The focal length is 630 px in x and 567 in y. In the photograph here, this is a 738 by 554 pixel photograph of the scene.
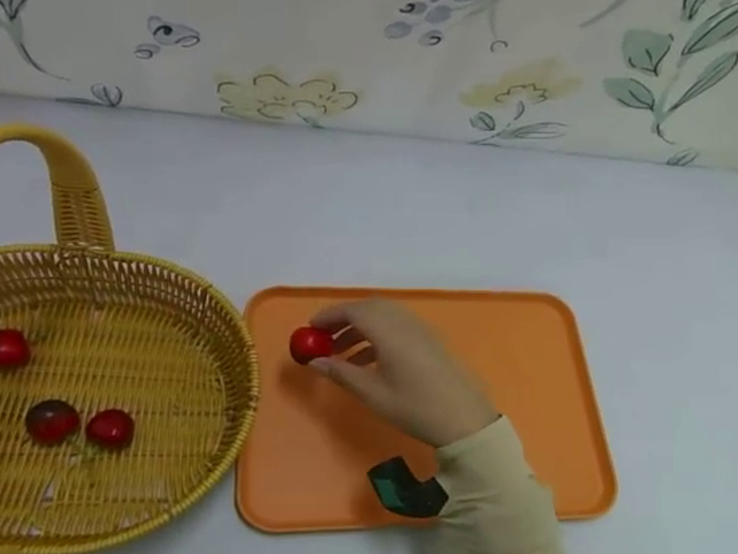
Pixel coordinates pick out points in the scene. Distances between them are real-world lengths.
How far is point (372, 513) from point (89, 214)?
1.032 feet

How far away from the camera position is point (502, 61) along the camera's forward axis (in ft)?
1.84

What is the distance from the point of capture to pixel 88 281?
0.49 meters

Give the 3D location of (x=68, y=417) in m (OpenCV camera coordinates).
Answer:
(-0.216, 0.112, 0.454)

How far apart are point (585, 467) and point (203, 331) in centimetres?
33.8

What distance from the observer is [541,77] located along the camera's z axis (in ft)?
1.93

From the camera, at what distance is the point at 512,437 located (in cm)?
39.4

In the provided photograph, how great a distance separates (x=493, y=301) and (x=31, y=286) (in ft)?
1.27

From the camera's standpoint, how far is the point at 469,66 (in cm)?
56.5

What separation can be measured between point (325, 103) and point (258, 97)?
64mm

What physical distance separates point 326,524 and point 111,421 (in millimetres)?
177

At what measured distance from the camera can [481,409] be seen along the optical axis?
0.40 meters

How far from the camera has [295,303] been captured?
0.54 metres

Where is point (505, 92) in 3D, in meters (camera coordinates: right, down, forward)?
(0.132, -0.198, 0.604)

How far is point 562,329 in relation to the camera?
1.868ft

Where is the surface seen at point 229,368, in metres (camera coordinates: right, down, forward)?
(-0.112, 0.081, 0.504)

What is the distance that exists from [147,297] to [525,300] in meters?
0.33

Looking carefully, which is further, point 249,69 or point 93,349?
point 249,69

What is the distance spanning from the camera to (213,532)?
1.493ft
